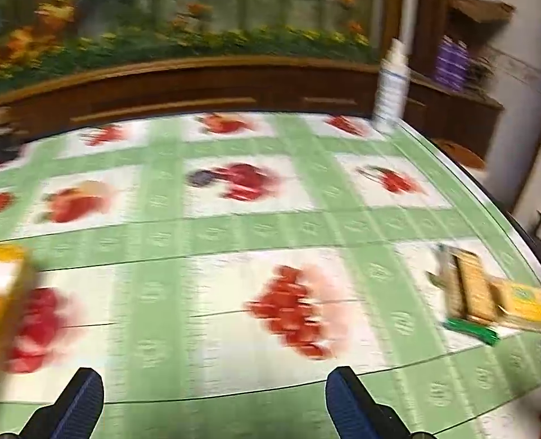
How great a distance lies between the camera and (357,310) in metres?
0.267

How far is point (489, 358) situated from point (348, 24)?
4.364 ft

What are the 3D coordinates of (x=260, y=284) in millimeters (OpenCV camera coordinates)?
(-8, 53, 280)

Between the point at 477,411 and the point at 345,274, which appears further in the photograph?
the point at 345,274

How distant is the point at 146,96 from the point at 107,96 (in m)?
0.137

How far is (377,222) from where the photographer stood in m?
0.371

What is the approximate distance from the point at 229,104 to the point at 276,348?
112.1cm

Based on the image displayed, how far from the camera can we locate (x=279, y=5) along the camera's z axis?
113.9 cm

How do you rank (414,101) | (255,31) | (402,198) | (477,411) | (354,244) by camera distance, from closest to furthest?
(477,411) < (354,244) < (402,198) < (255,31) < (414,101)

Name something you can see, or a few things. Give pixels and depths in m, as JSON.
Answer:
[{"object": "yellow tray", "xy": [6, 315], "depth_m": 0.191}]

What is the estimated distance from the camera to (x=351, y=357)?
0.231 m

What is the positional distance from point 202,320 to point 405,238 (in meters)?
0.230

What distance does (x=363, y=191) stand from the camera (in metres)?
0.418

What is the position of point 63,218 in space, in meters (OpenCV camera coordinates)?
(-0.225, -0.009, 0.334)

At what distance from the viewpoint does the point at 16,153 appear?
45.8 centimetres

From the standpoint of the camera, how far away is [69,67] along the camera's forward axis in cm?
99.6

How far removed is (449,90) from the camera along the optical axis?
1245 mm

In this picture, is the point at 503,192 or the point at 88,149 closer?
the point at 88,149
